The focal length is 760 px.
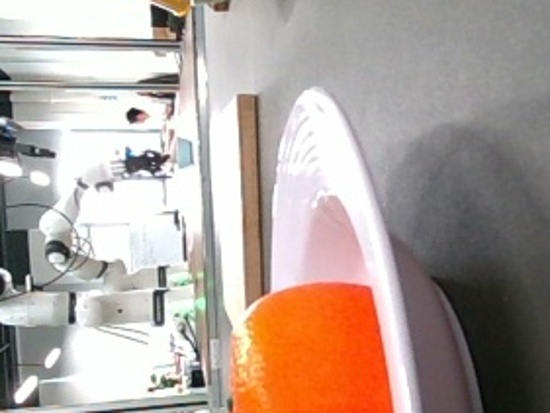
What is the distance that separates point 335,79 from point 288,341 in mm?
190

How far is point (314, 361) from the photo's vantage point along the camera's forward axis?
0.185m

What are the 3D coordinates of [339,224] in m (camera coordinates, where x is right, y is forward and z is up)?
(0.022, 0.252, -0.006)

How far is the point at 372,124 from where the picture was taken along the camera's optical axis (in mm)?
288

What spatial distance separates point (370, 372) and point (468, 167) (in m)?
0.060

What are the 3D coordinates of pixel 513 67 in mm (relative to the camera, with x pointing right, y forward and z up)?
(54, 168, 31)

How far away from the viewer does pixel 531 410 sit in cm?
16.1

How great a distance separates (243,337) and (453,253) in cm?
6.2

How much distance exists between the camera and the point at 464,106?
0.197 meters

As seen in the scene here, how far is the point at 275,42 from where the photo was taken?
54.8 centimetres

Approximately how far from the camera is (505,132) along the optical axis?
0.173 meters

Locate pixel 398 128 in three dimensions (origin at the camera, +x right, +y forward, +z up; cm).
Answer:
(4.2, 25.6, 2.6)

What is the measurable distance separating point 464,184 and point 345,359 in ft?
0.186

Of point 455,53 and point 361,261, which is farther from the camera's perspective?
point 361,261

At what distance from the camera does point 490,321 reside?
0.601ft

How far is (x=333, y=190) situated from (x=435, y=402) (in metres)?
0.082

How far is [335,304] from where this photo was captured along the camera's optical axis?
0.195 metres

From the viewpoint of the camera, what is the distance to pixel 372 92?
28.8 cm

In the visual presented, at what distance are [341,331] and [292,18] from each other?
315 mm
